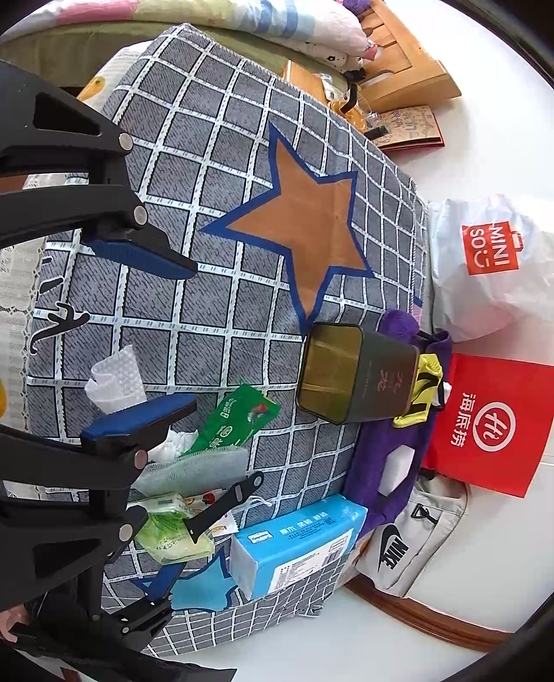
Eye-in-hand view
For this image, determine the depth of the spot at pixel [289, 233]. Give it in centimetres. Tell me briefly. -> Looks like 21.2 centimeters.
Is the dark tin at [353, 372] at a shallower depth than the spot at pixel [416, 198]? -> yes
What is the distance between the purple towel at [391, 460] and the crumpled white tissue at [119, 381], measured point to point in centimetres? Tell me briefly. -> About 39.3 centimeters.
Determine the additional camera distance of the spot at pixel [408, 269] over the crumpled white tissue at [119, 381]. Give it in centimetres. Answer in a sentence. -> That's about 19.1 centimeters.
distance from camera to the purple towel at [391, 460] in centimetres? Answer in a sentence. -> The camera is 34.0 centimeters from the purple towel at [391, 460].
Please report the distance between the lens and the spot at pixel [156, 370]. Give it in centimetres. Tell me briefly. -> Depth: 16.7 centimeters.
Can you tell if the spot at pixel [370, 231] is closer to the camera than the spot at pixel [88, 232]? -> no
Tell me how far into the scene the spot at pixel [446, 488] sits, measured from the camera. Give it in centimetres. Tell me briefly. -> Roughly 35.6 centimeters from the viewpoint.
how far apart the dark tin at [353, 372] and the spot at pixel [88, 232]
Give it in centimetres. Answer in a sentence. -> I'd say 18.5 centimeters.
